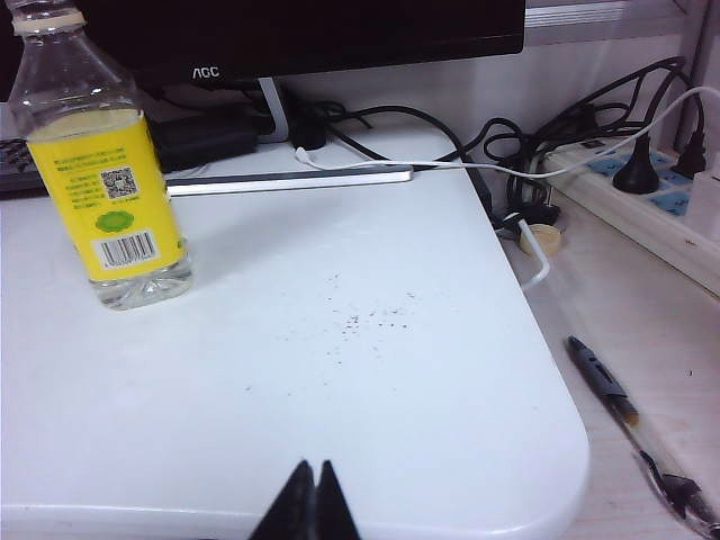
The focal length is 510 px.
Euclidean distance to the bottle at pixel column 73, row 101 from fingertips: 24.2 cm
